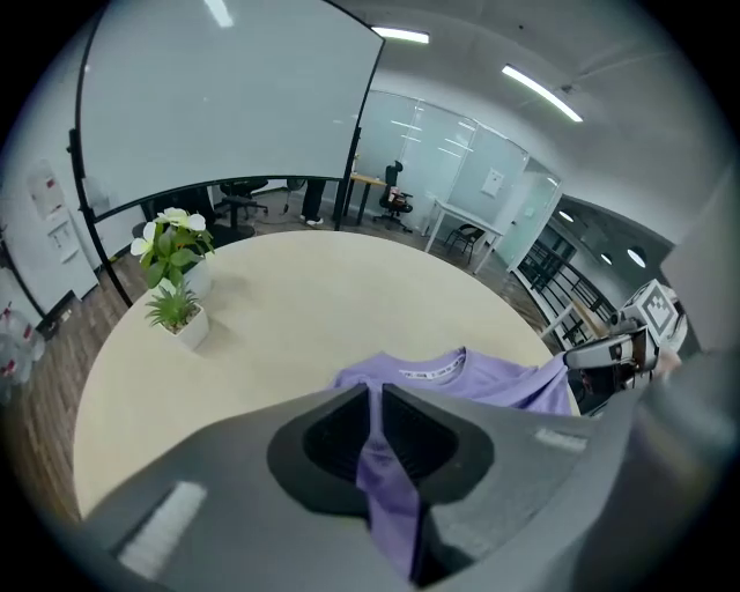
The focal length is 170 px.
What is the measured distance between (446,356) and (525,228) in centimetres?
457.7

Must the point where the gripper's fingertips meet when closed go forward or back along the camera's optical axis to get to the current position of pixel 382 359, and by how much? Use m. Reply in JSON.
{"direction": "forward", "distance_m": 0.114}

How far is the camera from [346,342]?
245mm

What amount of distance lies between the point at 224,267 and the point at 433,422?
0.404 metres

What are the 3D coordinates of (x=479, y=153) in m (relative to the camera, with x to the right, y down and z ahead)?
(1.900, -2.592, 2.245)

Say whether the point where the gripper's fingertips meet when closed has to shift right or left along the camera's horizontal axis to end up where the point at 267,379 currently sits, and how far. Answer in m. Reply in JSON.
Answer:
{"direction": "left", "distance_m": 0.129}

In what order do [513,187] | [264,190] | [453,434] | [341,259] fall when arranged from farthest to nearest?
[264,190] > [513,187] > [341,259] > [453,434]

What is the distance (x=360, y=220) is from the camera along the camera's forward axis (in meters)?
2.698

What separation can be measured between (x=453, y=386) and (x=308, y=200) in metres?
2.612

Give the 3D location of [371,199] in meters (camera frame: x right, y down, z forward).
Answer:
(0.003, -1.971, 3.152)

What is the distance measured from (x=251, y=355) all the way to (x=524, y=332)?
0.616 meters

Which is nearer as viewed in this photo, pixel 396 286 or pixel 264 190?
pixel 396 286

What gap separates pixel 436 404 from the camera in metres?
0.072

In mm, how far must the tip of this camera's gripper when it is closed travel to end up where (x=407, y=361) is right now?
141

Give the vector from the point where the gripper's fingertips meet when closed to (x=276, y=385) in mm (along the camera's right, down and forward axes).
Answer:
(-117, 46, 65)

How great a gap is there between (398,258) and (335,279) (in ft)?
0.730

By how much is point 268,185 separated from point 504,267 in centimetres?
553.7

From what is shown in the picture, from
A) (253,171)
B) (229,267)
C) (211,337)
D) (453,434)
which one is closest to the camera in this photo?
(453,434)

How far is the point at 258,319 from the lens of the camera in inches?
9.05

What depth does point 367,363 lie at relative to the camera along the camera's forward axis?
21.6cm

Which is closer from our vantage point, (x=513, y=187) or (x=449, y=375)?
(x=449, y=375)

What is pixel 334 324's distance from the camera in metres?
0.263

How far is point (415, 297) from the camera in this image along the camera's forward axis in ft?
1.221

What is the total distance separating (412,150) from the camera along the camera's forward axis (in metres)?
2.511

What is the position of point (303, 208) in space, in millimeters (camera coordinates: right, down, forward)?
(-960, -1287, 2213)

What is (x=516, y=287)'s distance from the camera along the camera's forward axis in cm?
278.1

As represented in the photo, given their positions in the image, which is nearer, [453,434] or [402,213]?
[453,434]
